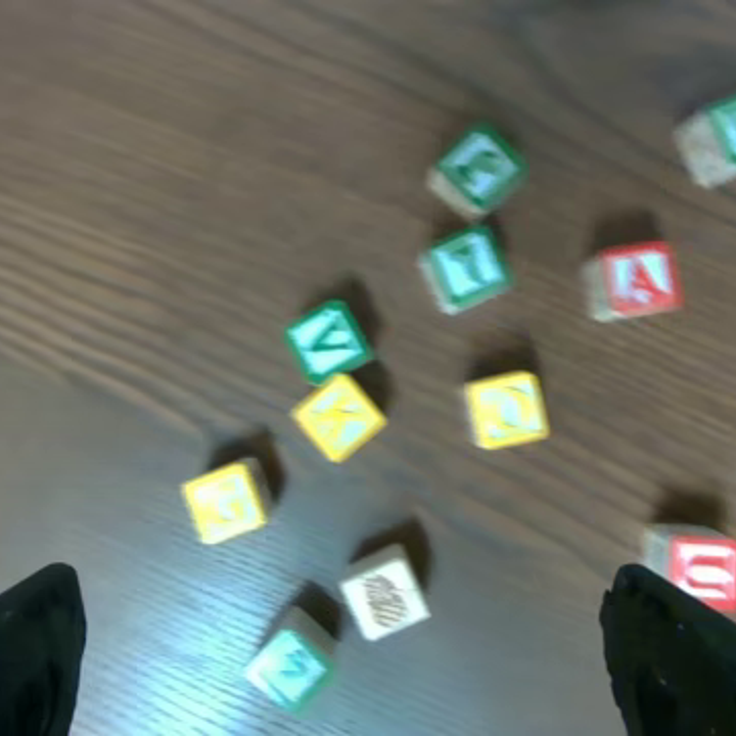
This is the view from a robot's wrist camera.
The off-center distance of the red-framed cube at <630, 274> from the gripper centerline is 13.1 cm right.
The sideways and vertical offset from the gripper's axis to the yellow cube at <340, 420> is 0.1 cm right and 8.2 cm down.
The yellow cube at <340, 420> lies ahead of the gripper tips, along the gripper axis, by 19.0 cm.
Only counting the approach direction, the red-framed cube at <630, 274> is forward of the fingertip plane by 21.4 cm.
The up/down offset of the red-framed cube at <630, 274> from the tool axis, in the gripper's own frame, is 2.1 cm down.
